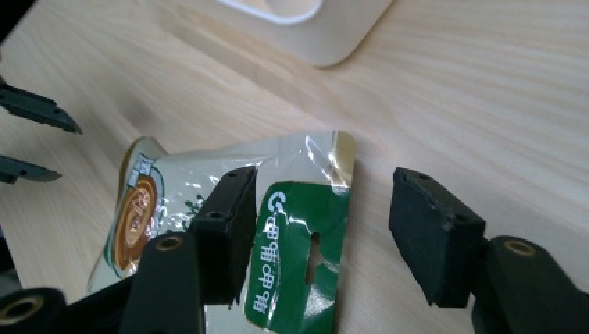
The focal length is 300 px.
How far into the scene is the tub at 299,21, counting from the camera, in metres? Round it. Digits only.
0.15
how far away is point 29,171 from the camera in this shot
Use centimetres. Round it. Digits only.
17
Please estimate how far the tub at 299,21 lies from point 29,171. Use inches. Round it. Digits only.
7
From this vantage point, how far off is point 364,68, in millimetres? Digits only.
181
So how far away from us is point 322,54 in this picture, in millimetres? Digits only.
174
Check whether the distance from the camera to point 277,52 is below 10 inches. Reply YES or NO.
YES
